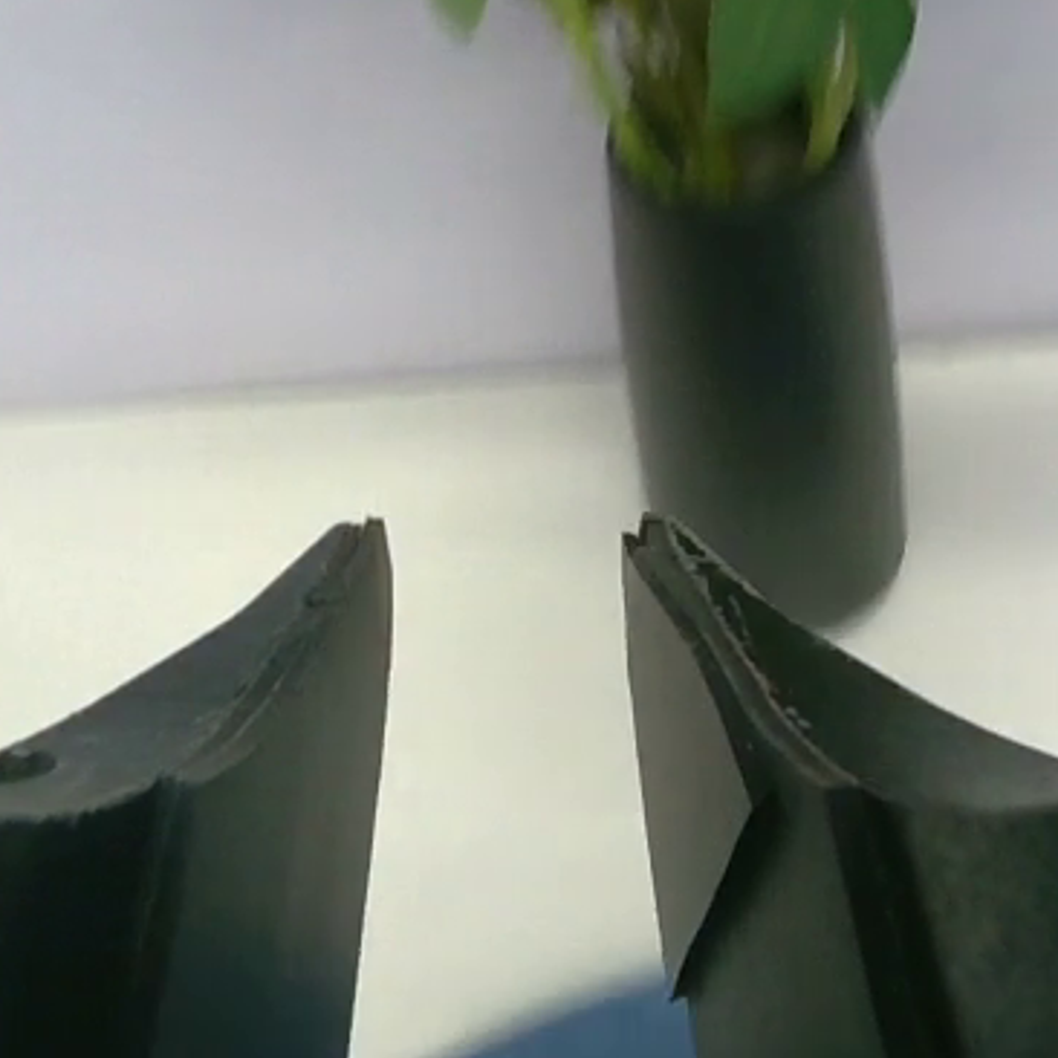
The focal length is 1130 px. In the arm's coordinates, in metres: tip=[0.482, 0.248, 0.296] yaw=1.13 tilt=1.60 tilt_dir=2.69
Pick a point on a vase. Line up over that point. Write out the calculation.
Vase: at (758, 351)
Going straight down, the gripper lands at: (747, 1037)
Gap right in the image ≈ 0.040 m
Gap up in the image ≈ 0.140 m
Image right, in the arm's axes = (cos(yaw), sin(yaw)) = (cos(1.13), sin(1.13)) = (0.427, 0.904)
Image up, in the arm's axes = (-sin(yaw), cos(yaw)) = (-0.904, 0.427)
Move = gap right * image right + gap up * image up = 0.040 * (0.427, 0.904) + 0.140 * (-0.904, 0.427) = (-0.109, 0.096) m
New position = tip + move = (0.482, 0.248) + (-0.109, 0.096) = (0.373, 0.344) m
Length of the move = sqrt((-0.109)^2 + 0.096^2) = 0.145 m
Lined up before moving (within 0.02 m)? 0.145 >= 0.02, so no
